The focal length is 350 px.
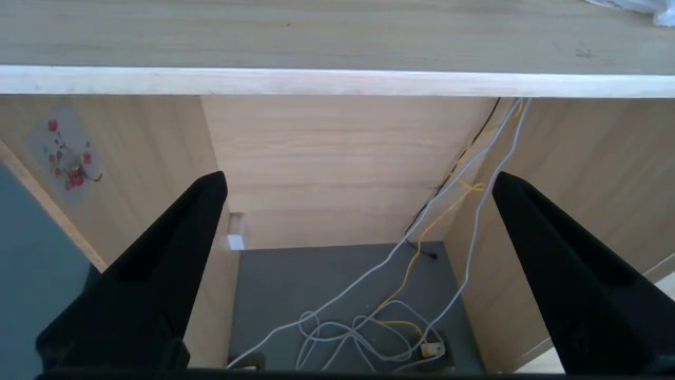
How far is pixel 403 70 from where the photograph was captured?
0.690 feet

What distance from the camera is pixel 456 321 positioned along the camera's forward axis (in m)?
1.085

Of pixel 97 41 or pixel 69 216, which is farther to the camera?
pixel 69 216

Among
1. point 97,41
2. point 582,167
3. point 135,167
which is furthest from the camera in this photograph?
point 582,167

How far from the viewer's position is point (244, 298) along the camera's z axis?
106.8 cm

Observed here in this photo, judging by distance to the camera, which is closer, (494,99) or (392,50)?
(392,50)

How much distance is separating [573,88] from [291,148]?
0.693 m

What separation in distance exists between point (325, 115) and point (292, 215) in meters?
0.365

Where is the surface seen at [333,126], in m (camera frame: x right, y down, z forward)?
(-0.012, -0.173, 0.833)

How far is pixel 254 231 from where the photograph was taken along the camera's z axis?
1.090m

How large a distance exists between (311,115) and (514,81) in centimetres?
61.9

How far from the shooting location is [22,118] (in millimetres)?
266

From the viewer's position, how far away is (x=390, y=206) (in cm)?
107.5

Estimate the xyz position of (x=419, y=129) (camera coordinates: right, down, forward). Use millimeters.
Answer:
(197, -172, 865)

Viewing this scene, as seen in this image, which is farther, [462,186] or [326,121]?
[462,186]

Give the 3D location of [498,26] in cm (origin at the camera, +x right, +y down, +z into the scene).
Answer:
(12.5, -13.6, 27.6)

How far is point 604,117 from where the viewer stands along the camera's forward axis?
616 mm

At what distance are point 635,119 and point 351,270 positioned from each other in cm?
81.2

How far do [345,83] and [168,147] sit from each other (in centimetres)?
44.3

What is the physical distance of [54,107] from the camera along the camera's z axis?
30.1 cm

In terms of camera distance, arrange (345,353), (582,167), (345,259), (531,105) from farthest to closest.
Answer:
(345,259), (345,353), (531,105), (582,167)

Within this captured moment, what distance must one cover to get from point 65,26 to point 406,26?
0.230 meters

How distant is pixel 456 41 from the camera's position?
0.816 ft
